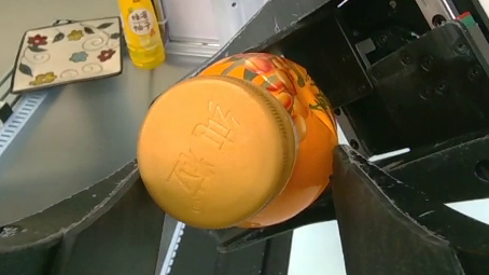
Please work out how wide the orange cap located at (217, 153) is. In centimeters, please. Leave out the unit.
4.3

what depth is the orange cap located at (217, 153) at
In centimeters, please. Leave out the unit.
10.8

How far from the camera would you say the orange bottle located at (238, 142) is? In centimeters, please. Leave out the unit.
10.7

